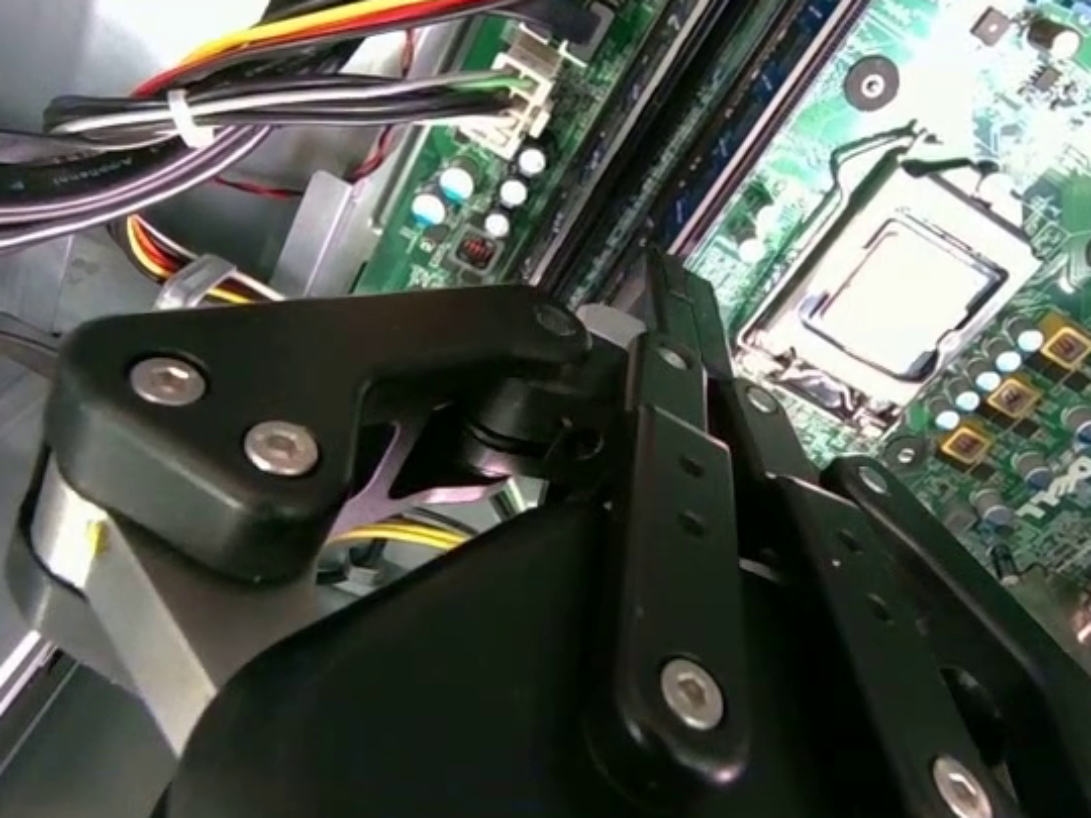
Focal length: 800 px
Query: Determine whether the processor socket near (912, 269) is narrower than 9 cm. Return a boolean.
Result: true
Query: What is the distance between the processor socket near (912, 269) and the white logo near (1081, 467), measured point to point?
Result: 9.0 cm
